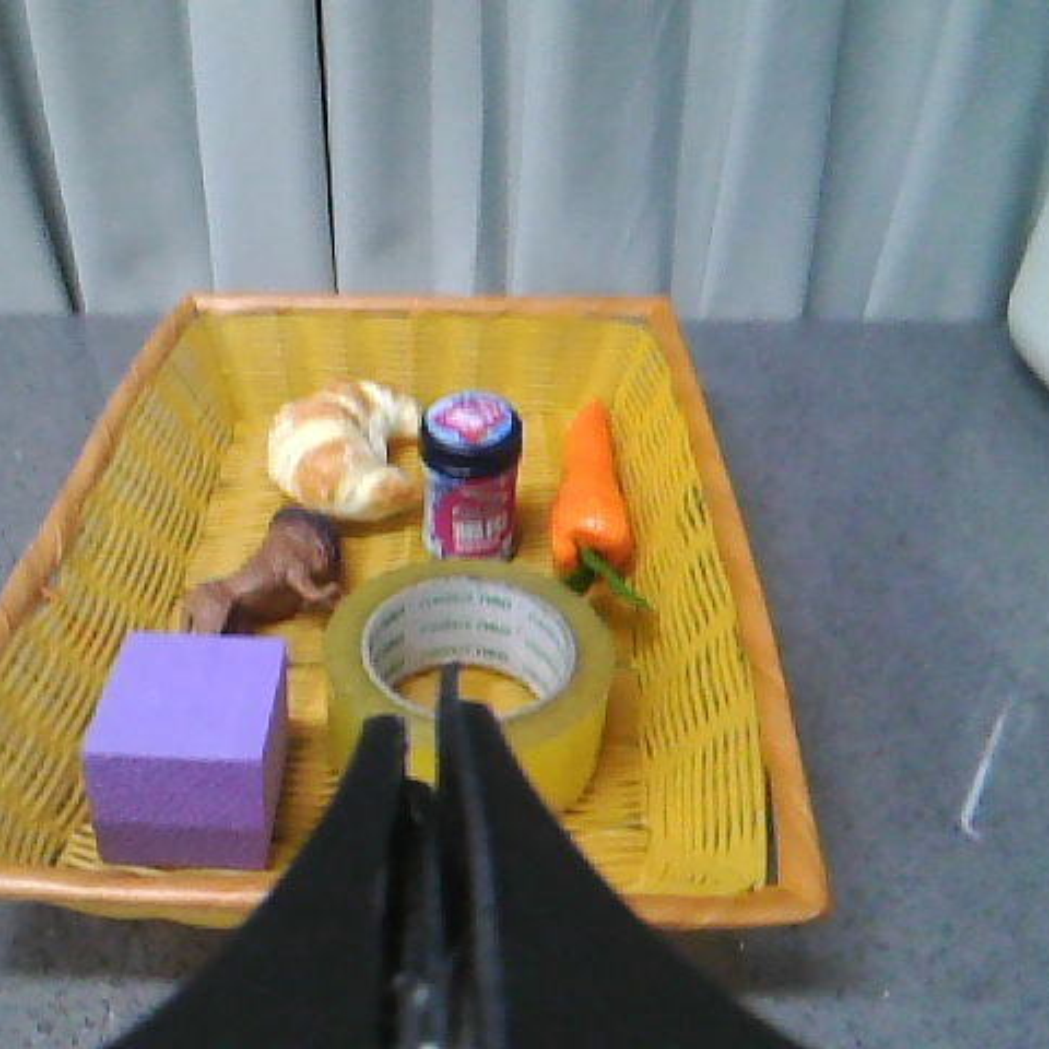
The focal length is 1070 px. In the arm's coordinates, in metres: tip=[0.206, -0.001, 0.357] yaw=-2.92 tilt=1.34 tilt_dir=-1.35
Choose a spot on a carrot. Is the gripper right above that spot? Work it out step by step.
Carrot: at (591, 499)
Spot straight below the gripper: below the picture
Gap right in the picture ~ 0.072 m
Gap up in the picture ~ 0.344 m
Picture right, in the arm's axes = (cos(yaw), sin(yaw)) = (cos(-2.92), sin(-2.92)) = (-0.976, -0.220)
Picture up, in the arm's axes = (-sin(yaw), cos(yaw)) = (0.220, -0.976)
Move = gap right * picture right + gap up * picture up = 0.072 * (-0.976, -0.220) + 0.344 * (0.220, -0.976) = (0.005, -0.352) m
New position = tip + move = (0.206, -0.001) + (0.005, -0.352) = (0.211, -0.353) m
Length of the move = sqrt(0.005**2 + (-0.352)**2) = 0.352 m
Lined up (within 0.02 m)? 0.352 >= 0.02, so no
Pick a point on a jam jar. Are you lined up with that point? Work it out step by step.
Jam jar: at (473, 473)
Spot straight below the gripper: below the picture
Gap right in the picture ~ 0.017 m
Gap up in the picture ~ 0.331 m
Picture right, in the arm's axes = (cos(yaw), sin(yaw)) = (cos(-2.92), sin(-2.92)) = (-0.976, -0.220)
Picture up, in the arm's axes = (-sin(yaw), cos(yaw)) = (0.220, -0.976)
Move = gap right * picture right + gap up * picture up = 0.017 * (-0.976, -0.220) + 0.331 * (0.220, -0.976) = (0.056, -0.327) m
New position = tip + move = (0.206, -0.001) + (0.056, -0.327) = (0.262, -0.328) m
Length of the move = sqrt(0.056**2 + (-0.327)**2) = 0.332 m
Lined up (within 0.02 m)? 0.332 >= 0.02, so no
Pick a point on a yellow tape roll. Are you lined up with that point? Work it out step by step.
Yellow tape roll: at (473, 667)
Spot straight below the gripper: below the picture
Gap right in the picture ~ 0.012 m
Gap up in the picture ~ 0.272 m
Picture right, in the arm's axes = (cos(yaw), sin(yaw)) = (cos(-2.92), sin(-2.92)) = (-0.976, -0.220)
Picture up, in the arm's axes = (-sin(yaw), cos(yaw)) = (0.220, -0.976)
Move = gap right * picture right + gap up * picture up = 0.012 * (-0.976, -0.220) + 0.272 * (0.220, -0.976) = (0.048, -0.268) m
New position = tip + move = (0.206, -0.001) + (0.048, -0.268) = (0.254, -0.269) m
Length of the move = sqrt(0.048**2 + (-0.268)**2) = 0.272 m
Lined up (within 0.02 m)? 0.272 >= 0.02, so no
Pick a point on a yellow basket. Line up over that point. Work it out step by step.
Yellow basket: at (713, 658)
Spot straight below the gripper: below the picture
Gap right in the picture ~ 0.104 m
Gap up in the picture ~ 0.234 m
Picture right, in the arm's axes = (cos(yaw), sin(yaw)) = (cos(-2.92), sin(-2.92)) = (-0.976, -0.220)
Picture up, in the arm's axes = (-sin(yaw), cos(yaw)) = (0.220, -0.976)
Move = gap right * picture right + gap up * picture up = 0.104 * (-0.976, -0.220) + 0.234 * (0.220, -0.976) = (-0.050, -0.251) m
New position = tip + move = (0.206, -0.001) + (-0.050, -0.251) = (0.156, -0.252) m
Length of the move = sqrt((-0.050)**2 + (-0.251)**2) = 0.256 m
Lined up already (within 0.02 m)? 0.256 >= 0.02, so no
